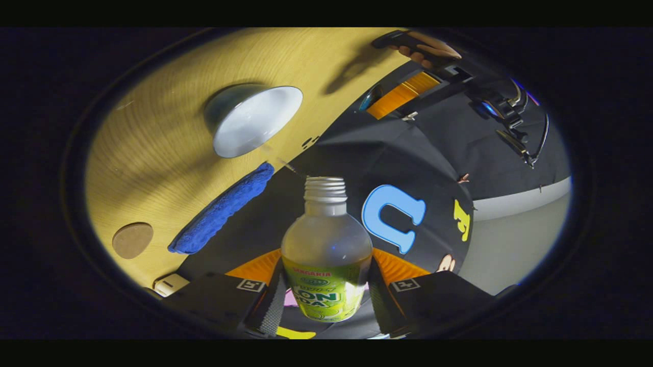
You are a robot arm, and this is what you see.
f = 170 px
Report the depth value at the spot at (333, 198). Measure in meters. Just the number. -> 0.100
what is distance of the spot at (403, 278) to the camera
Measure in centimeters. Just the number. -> 7.9
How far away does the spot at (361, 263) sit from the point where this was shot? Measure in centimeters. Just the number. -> 9.1
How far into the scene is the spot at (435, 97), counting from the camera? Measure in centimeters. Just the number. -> 50.7
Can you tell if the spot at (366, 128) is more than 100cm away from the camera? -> no
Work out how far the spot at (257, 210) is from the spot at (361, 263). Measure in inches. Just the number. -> 18.3
